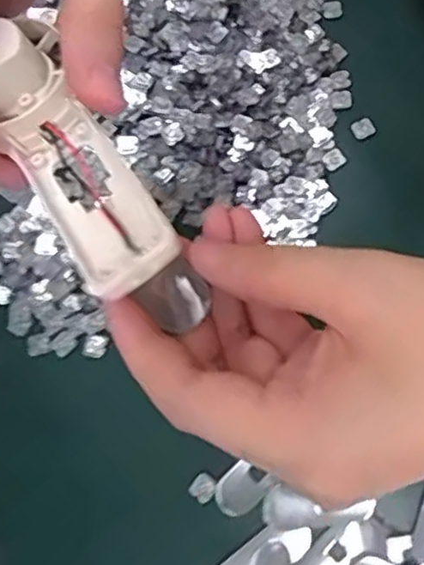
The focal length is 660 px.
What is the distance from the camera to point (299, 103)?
34.9cm

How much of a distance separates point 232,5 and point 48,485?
26.0cm

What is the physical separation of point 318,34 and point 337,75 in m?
0.028

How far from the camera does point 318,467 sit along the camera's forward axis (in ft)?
0.578

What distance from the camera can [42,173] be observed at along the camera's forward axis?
199mm

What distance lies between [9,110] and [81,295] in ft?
0.559

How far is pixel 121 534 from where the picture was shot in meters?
0.352

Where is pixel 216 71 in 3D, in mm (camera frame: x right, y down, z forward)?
(2, -116, 357)

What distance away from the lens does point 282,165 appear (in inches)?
13.73

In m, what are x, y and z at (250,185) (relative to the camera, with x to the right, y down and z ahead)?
(0.020, -0.052, 0.352)

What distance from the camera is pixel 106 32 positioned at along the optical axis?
0.190 metres

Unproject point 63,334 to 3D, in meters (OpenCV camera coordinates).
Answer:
(-0.072, 0.022, 0.364)

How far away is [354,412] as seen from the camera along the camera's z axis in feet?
0.566

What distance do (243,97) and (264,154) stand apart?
3.4cm

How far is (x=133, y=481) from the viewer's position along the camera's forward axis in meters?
0.355

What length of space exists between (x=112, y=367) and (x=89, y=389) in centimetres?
1.5

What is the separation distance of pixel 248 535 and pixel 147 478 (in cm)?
5.4

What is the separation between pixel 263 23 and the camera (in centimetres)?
35.5
